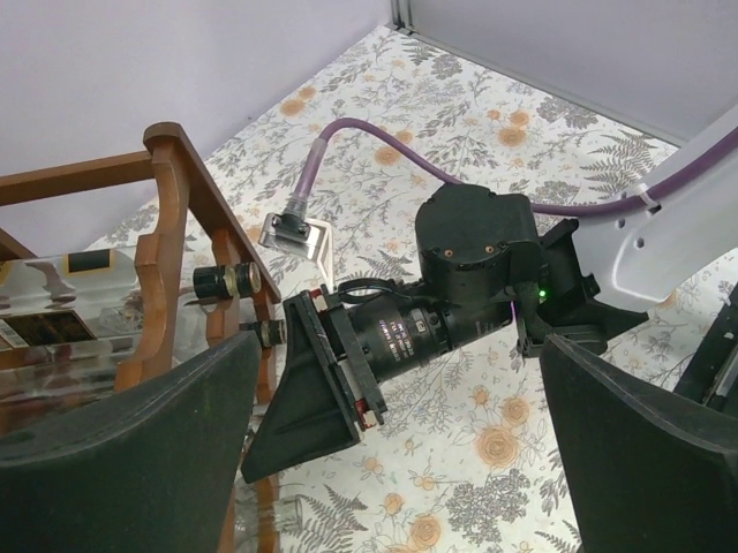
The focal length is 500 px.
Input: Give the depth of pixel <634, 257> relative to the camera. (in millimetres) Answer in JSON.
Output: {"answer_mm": 272}
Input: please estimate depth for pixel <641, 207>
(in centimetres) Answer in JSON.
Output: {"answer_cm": 26.4}
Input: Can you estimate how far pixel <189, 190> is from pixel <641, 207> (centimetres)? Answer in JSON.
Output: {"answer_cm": 36.0}
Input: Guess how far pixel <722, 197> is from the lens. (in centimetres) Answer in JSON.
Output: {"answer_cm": 23.2}
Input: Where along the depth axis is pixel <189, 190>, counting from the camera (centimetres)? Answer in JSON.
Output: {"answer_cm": 44.8}
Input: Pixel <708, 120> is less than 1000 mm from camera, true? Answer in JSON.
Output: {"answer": true}
